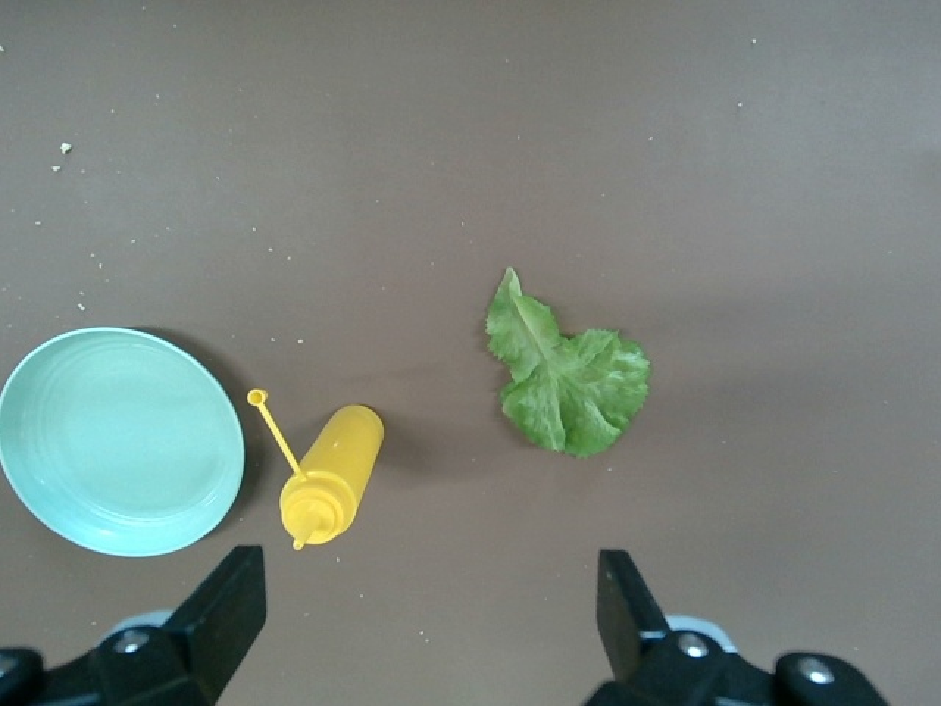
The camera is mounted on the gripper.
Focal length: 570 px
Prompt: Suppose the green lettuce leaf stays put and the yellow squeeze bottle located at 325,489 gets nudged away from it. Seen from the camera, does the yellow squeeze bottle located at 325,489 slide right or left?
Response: left

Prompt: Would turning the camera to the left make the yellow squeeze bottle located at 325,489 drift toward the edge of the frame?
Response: no

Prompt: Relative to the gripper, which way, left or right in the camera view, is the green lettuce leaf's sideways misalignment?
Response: right

